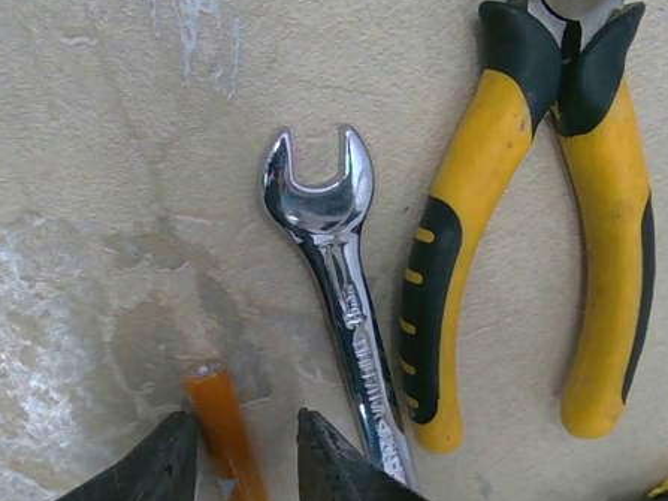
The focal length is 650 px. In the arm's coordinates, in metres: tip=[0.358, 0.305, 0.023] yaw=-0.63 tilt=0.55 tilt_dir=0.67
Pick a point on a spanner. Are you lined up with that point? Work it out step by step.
Spanner: at (320, 213)
Going straight down, the gripper lands at: (241, 423)
Gap right in the image ≈ 0.017 m
Gap up in the image ≈ 0.048 m
Image right, in the arm's axes = (cos(yaw), sin(yaw)) = (cos(-0.63), sin(-0.63)) = (0.808, -0.589)
Image up, in the arm's axes = (-sin(yaw), cos(yaw)) = (0.589, 0.808)
Move = gap right * image right + gap up * image up = 0.017 * (0.808, -0.589) + 0.048 * (0.589, 0.808) = (0.042, 0.029) m
Goal = tip + move = (0.358, 0.305) + (0.042, 0.029) = (0.400, 0.334) m
Length of the move = sqrt(0.042^2 + 0.029^2) = 0.051 m
Lined up (within 0.02 m)? 0.051 >= 0.02, so no
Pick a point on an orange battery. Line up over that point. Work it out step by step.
Orange battery: at (209, 389)
Going straight down, the gripper lands at: (241, 423)
Gap right in the image ≈ -0.008 m
Gap up in the image ≈ 0.009 m
Image right, in the arm's axes = (cos(yaw), sin(yaw)) = (cos(-0.63), sin(-0.63)) = (0.808, -0.589)
Image up, in the arm's axes = (-sin(yaw), cos(yaw)) = (0.589, 0.808)
Move = gap right * image right + gap up * image up = -0.008 * (0.808, -0.589) + 0.009 * (0.589, 0.808) = (-0.001, 0.012) m
Goal = tip + move = (0.358, 0.305) + (-0.001, 0.012) = (0.357, 0.317) m
Length of the move = sqrt((-0.001)^2 + 0.012^2) = 0.012 m
Lined up before the move (within 0.02 m)? 0.012 < 0.02, so yes
